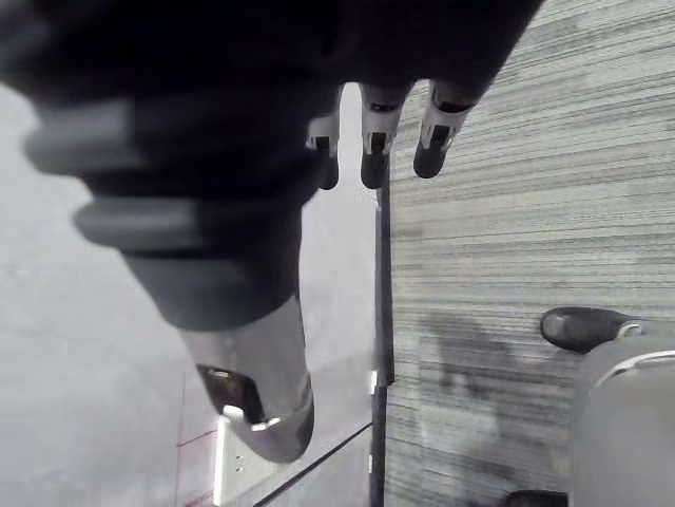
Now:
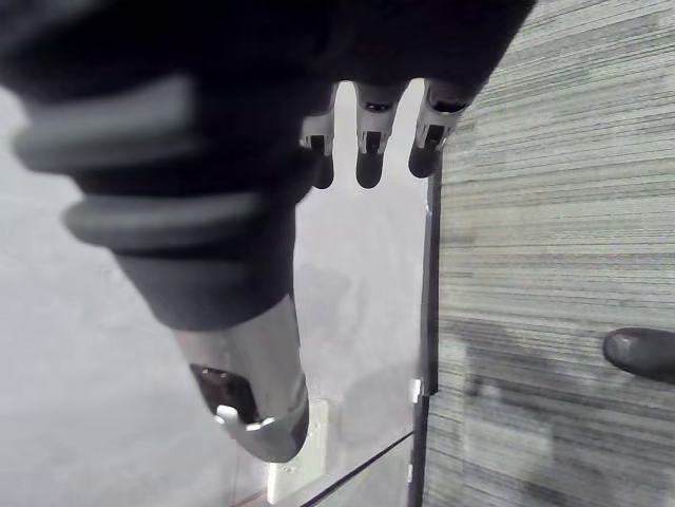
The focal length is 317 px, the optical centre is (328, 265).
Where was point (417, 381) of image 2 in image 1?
[373, 373]
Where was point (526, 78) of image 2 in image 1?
hidden
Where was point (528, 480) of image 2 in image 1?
[480, 458]
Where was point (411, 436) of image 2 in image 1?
[370, 427]
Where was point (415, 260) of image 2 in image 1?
[367, 254]
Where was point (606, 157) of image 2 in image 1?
[535, 152]
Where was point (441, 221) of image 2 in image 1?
[391, 216]
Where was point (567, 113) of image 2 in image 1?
[500, 111]
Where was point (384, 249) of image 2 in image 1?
[335, 244]
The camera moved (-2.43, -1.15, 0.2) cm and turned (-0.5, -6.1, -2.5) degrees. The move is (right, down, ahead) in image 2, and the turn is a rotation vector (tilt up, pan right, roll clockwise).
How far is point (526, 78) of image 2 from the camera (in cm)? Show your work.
Match in image 1: hidden, so can't triangulate
Depth by eye ≈ 61.8 cm
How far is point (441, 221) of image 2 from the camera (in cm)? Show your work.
Match in image 1: (391, 216)
Lens distortion: small
With the camera's turn undone = (391, 216) rotated by (0.5, 6.1, 2.5) degrees = (429, 215)
Disparity in x = 429 - 441 = -12 px
Pixels from centre = 429 - 328 = 101 px
Depth = (focal length * move right - pixels from centre * move ahead) / disparity = (317 * (-2.43) - 101 * 0.2) / (-12) = (-770.31 - 20.2) / (-12) = -790.51 / (-12) = 65.9 cm
